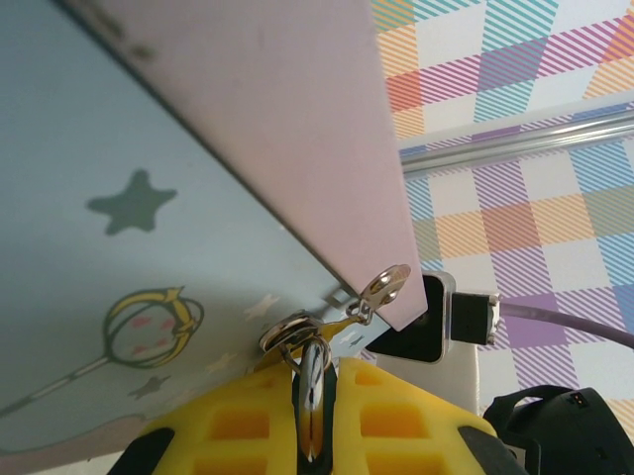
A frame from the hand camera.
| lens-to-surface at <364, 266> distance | 7.8 cm |
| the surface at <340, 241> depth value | 6.7 cm |
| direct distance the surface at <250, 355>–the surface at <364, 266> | 3.1 cm |
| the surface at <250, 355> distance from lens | 8.2 cm |
